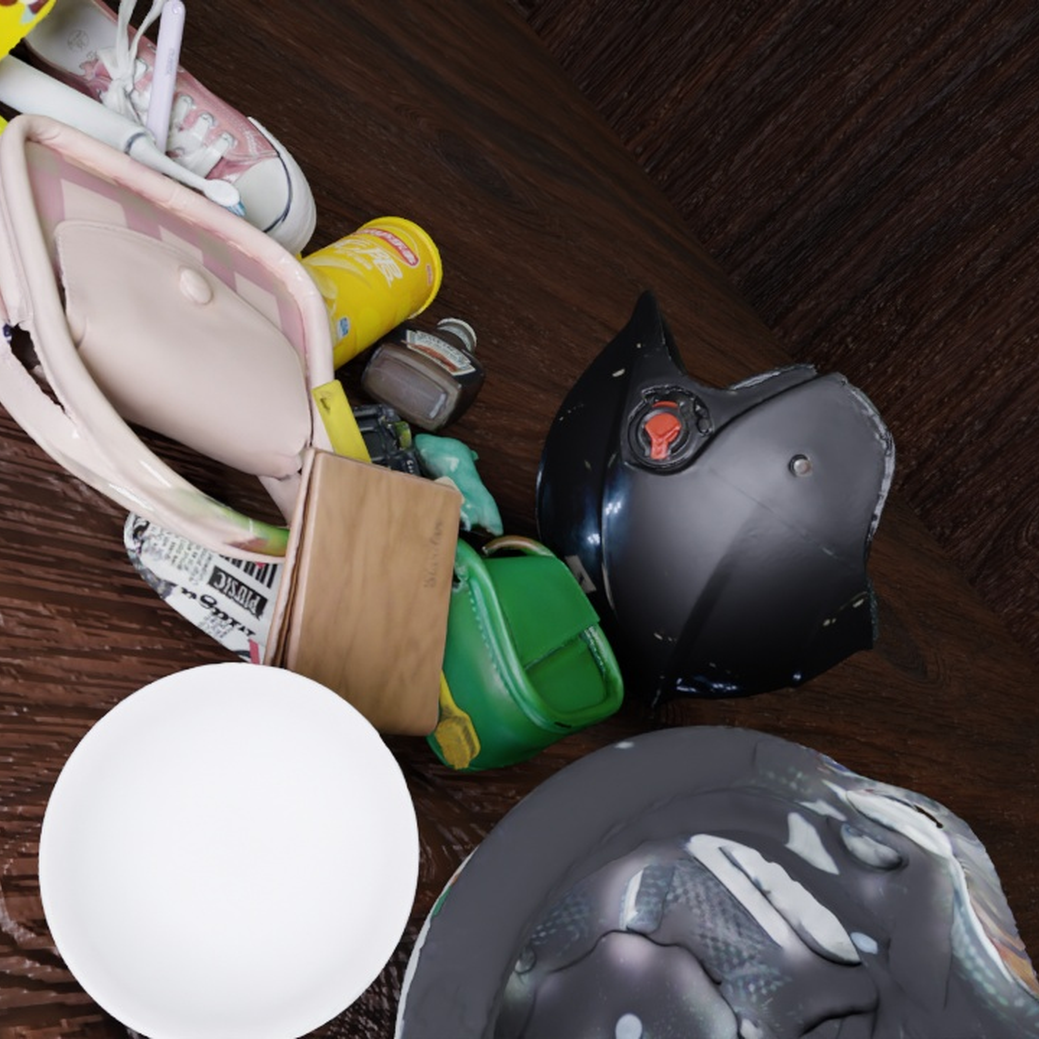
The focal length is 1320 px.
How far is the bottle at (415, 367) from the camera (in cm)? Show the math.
Edges: (360, 376), (483, 376)
Real size ~ 9.0 cm
Size in pixels = 483 - 360 = 123 px
Depth = focal length * real size / size in pixels = 1320 * 9.0 / 123 = 96.6 cm
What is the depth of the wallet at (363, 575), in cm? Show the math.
Edges: (425, 478), (379, 731)
Real size ~ 10.9 cm
Size in pixels = sqrt((425 - 379)**2 + (731 - 478)**2) = 257 px
Depth = focal length * real size / size in pixels = 1320 * 10.9 / 257 = 56.0 cm
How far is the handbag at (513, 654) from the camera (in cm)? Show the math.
Edges: (513, 536), (513, 765)
Real size ~ 11.9 cm
Size in pixels = 765 - 536 = 229 px
Depth = focal length * real size / size in pixels = 1320 * 11.9 / 229 = 68.6 cm
